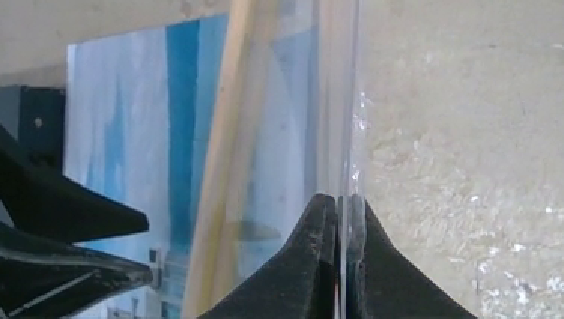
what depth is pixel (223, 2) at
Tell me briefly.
In this image, the depth of pixel (223, 2) is roughly 43.3 centimetres.

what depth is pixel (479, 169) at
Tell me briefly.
In this image, the depth of pixel (479, 169) is roughly 29.0 centimetres.

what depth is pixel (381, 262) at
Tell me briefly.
In this image, the depth of pixel (381, 262) is roughly 10.0 centimetres.

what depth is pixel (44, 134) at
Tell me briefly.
In this image, the depth of pixel (44, 134) is roughly 56.9 centimetres.

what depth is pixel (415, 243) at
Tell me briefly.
In this image, the depth of pixel (415, 243) is roughly 31.5 centimetres.

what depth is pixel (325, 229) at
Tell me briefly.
In this image, the depth of pixel (325, 229) is roughly 11.7 centimetres.

